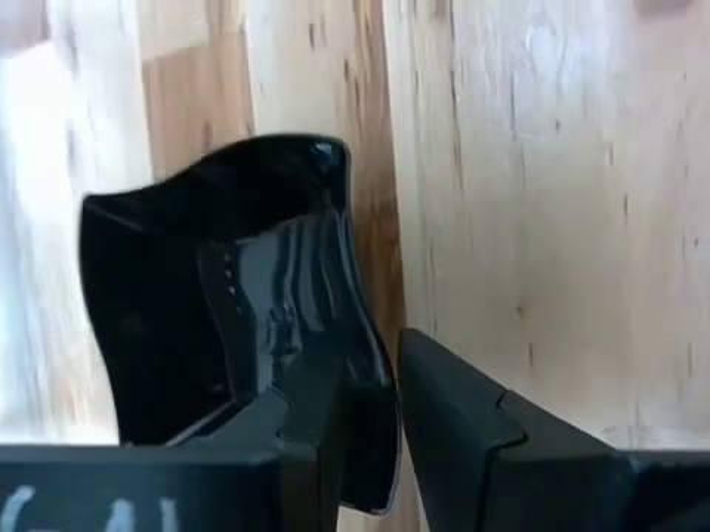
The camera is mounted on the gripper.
Seen from the camera, pixel x=2, y=166 lies further off than pixel x=250, y=384 by about 6.2 cm.
The distance from the camera to pixel x=24, y=327 is 20.0 cm.
In this photo, of pixel x=5, y=197 and pixel x=230, y=229, the one closer to the camera is pixel x=230, y=229.
Relative to the camera, pixel x=138, y=144 sits at a depth of 16.6 cm.
